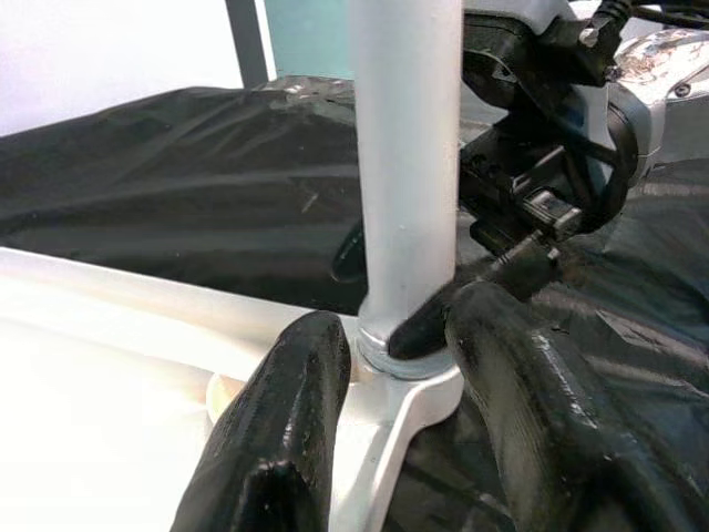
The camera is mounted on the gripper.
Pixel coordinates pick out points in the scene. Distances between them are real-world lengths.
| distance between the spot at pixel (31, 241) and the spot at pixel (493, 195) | 0.355 m |
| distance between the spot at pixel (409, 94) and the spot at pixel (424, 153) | 0.020 m |
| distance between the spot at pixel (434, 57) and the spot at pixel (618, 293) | 0.194 m |
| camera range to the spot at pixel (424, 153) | 0.148 m |
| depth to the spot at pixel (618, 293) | 0.257 m |
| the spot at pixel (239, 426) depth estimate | 0.062 m |
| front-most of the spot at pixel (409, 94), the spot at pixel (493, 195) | the spot at pixel (409, 94) |
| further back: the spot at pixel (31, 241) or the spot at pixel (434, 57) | the spot at pixel (31, 241) |
